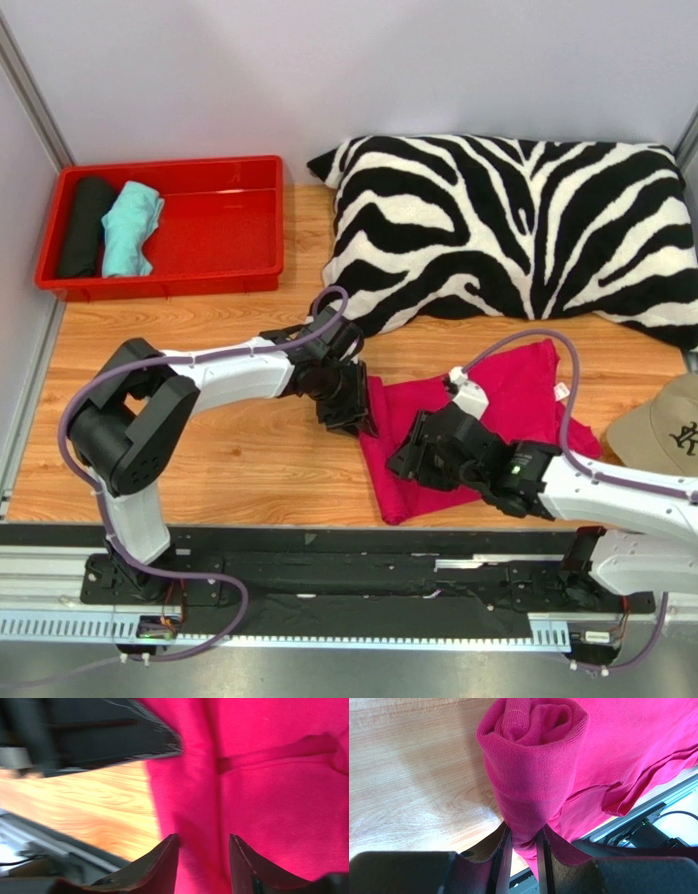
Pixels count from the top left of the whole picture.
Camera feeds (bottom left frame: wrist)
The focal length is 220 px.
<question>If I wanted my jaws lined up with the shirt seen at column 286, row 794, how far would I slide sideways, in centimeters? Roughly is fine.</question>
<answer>5 centimeters right</answer>
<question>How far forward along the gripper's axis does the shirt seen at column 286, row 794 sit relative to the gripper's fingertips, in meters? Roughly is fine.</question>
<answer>approx. 0.02 meters</answer>
